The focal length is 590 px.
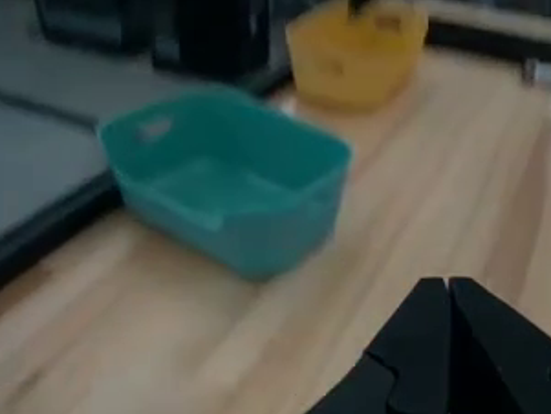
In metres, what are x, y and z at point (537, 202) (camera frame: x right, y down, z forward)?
(0.198, -0.003, 0.423)

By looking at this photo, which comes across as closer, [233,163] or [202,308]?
[202,308]

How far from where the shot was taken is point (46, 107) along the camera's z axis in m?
2.433

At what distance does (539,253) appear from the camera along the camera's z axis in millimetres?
375

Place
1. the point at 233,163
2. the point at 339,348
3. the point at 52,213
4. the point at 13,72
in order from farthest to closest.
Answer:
the point at 13,72, the point at 233,163, the point at 52,213, the point at 339,348

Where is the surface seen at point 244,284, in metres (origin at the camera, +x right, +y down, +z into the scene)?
(-0.017, 0.046, 0.363)

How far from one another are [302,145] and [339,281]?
0.097 m

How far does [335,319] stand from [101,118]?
2.175 meters

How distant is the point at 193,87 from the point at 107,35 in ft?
1.894

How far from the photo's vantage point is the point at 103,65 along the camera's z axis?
9.132 ft

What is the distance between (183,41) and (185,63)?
0.319ft

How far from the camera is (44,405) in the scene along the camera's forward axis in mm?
303

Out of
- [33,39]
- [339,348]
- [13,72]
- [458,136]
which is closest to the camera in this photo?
[339,348]

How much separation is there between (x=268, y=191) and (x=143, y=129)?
9.4 cm

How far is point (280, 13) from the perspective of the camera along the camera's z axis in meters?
3.333

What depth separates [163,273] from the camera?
0.374 meters

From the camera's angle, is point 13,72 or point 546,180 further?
point 13,72

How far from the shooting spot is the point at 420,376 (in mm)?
66

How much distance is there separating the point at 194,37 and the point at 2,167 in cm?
96.3

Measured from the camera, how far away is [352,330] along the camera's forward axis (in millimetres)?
329

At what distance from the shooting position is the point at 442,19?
0.736 metres

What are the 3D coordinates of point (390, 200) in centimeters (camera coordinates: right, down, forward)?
(8.5, -0.5, 43.1)

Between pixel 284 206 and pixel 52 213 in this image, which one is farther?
pixel 52 213
